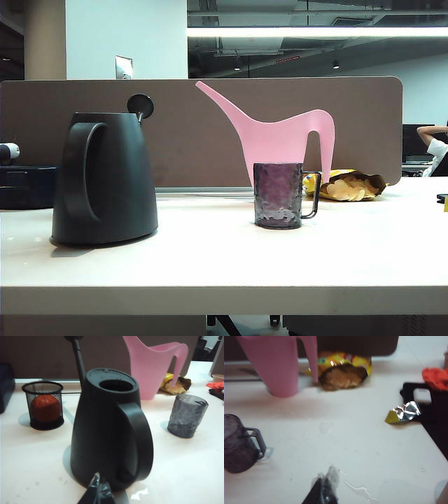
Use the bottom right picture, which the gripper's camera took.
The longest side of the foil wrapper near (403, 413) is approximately 3.6 inches.
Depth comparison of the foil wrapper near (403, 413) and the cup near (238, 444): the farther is the foil wrapper.
